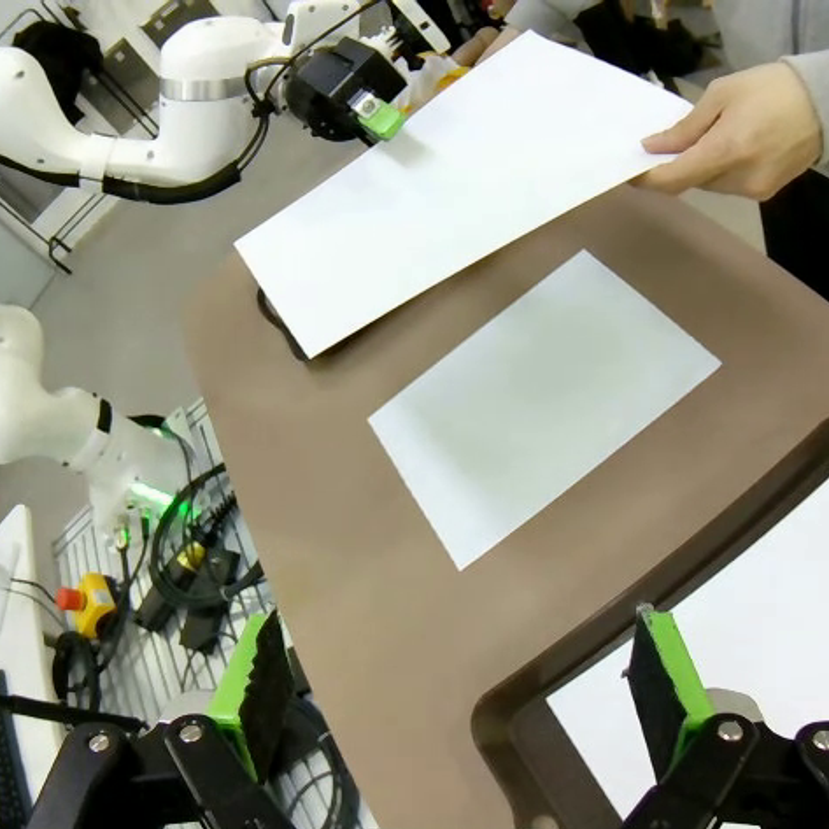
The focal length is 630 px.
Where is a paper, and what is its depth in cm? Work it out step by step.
Position in the image: (530, 403)
Edges: (414, 495), (652, 307)
Size in the image = sqrt((652 - 414)^2 + (495 - 307)^2) = 303 px
Physical size: about 29.2 cm
Depth = focal length * physical size / size in the image = 630 * 29.2 / 303 = 60.7 cm
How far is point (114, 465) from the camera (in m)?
0.850
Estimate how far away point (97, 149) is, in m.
0.540
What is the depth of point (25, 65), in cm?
44.9
